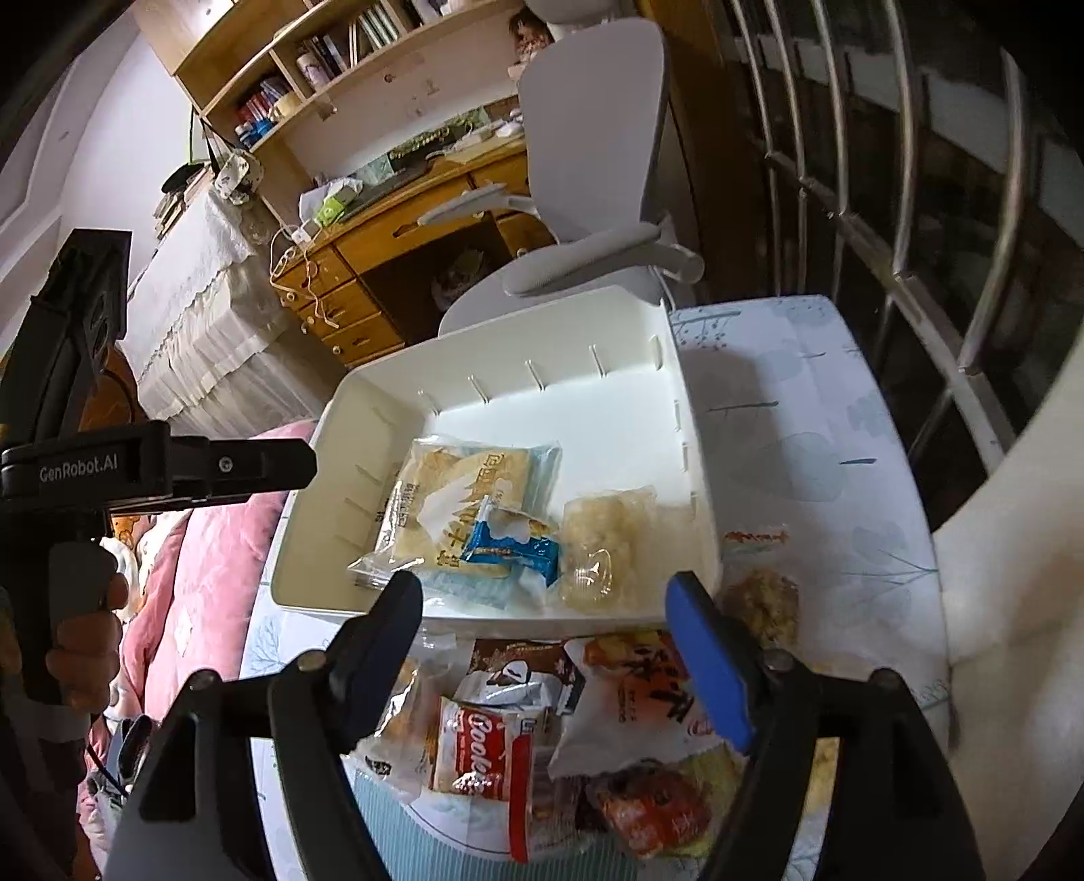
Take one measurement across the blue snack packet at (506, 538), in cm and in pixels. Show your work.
Physical span ~ 6.1 cm
Edges: (474, 527), (558, 558)
Span in pixels = sqrt((558 - 474)**2 + (558 - 527)**2) = 90 px
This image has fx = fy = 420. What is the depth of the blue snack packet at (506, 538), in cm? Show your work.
Depth = focal length * physical span / span in pixels = 420 * 6.1 / 90 = 28.5 cm
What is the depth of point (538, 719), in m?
0.214
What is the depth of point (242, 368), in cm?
135.7
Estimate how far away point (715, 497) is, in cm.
28.4
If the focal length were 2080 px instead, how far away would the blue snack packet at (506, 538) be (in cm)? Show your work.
Depth = focal length * physical span / span in pixels = 2080 * 6.1 / 90 = 141.0 cm
